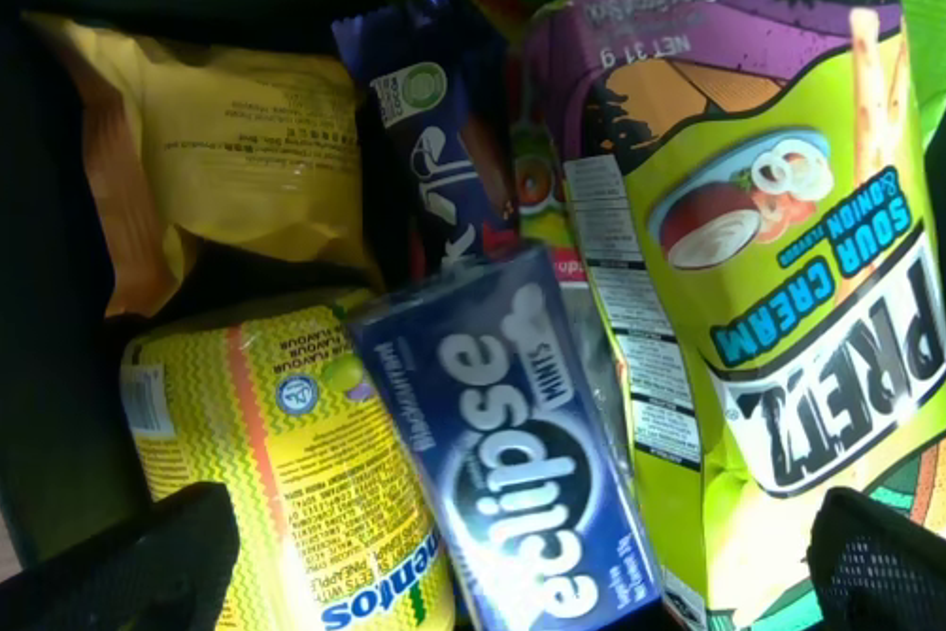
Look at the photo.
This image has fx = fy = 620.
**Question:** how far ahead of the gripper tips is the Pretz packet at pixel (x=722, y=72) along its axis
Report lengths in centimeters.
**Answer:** Counting only the direction the gripper points, the Pretz packet at pixel (x=722, y=72) is ahead of the jaw tips by 4.6 centimeters.

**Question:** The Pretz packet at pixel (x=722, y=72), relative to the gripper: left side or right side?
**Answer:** Relative to the end effector, the Pretz packet at pixel (x=722, y=72) falls on the right.

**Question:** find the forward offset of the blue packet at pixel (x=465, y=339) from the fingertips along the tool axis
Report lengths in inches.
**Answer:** The gripper's remaining advance to be level with the blue packet at pixel (x=465, y=339) is 0.9 inches.

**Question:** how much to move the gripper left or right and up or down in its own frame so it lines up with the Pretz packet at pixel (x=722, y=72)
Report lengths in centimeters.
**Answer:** The sideways and vertical offset from the gripper's axis to the Pretz packet at pixel (x=722, y=72) is 3.8 centimeters to the right and 6.1 centimeters up.

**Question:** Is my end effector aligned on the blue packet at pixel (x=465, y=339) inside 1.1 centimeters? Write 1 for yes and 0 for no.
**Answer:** 0

